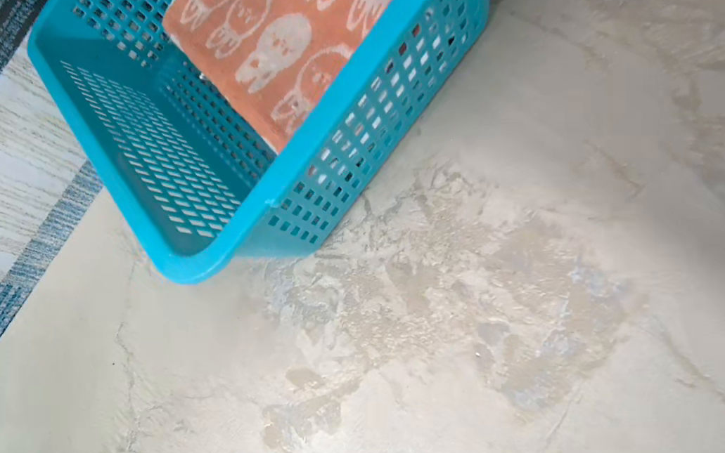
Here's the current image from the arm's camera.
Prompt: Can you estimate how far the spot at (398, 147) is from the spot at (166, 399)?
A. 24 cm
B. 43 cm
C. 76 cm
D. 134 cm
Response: A. 24 cm

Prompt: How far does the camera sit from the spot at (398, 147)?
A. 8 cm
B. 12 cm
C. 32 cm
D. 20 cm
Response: C. 32 cm

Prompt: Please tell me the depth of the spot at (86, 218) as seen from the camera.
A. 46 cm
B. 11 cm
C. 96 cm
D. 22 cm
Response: A. 46 cm

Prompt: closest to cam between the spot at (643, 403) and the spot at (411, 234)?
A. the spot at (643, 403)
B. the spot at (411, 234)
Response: A. the spot at (643, 403)

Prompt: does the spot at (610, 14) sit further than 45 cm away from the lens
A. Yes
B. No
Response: B. No

